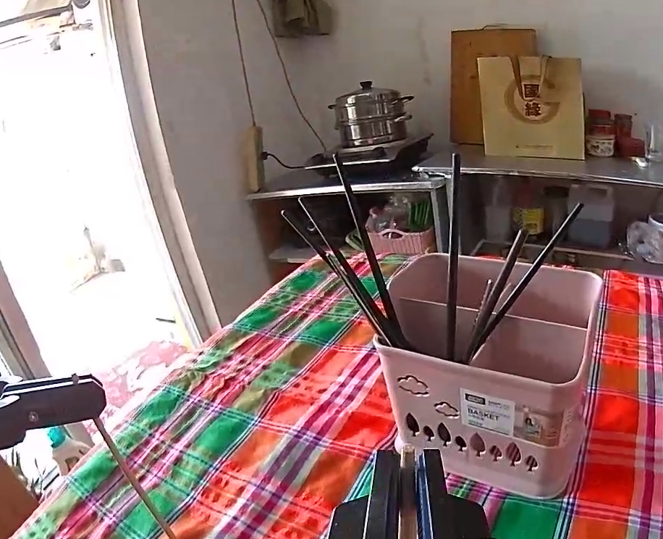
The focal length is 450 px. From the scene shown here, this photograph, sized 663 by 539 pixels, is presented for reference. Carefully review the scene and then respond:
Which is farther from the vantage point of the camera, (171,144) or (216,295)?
(216,295)

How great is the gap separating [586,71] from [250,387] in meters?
1.472

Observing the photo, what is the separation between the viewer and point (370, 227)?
4.832 ft

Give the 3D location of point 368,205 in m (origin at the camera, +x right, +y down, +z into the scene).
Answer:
(0.123, -0.226, 1.556)

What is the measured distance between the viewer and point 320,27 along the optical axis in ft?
5.460

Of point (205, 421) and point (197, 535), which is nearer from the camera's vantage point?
point (197, 535)

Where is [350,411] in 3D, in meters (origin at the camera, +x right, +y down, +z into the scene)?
(0.016, 0.131, 0.401)

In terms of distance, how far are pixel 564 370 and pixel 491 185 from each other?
1.313 m

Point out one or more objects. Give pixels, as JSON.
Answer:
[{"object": "bright window", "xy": [7, 155]}]

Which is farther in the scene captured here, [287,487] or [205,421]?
[205,421]

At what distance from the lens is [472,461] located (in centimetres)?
30.0

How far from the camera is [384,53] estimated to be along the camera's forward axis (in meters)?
1.621

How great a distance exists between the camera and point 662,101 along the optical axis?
3.687 ft

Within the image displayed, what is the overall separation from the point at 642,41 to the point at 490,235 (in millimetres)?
926

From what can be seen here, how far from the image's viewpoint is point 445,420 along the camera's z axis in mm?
301

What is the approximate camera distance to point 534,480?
0.267m

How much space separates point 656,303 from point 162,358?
6.586ft

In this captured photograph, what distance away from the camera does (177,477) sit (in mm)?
376
